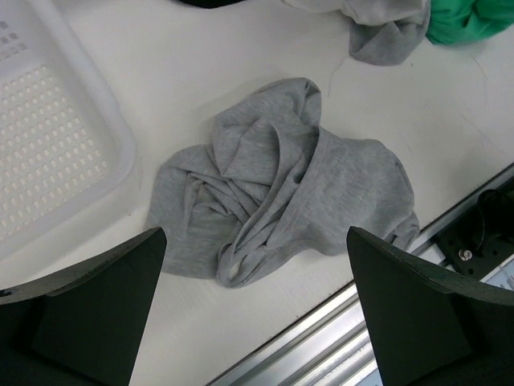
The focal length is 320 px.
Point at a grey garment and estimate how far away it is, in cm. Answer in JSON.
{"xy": [279, 188], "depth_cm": 31.7}
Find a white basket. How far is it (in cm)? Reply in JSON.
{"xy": [68, 148], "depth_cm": 36.0}
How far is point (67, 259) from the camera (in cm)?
34.2
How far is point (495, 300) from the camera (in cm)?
6.5
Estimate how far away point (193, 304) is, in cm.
34.3
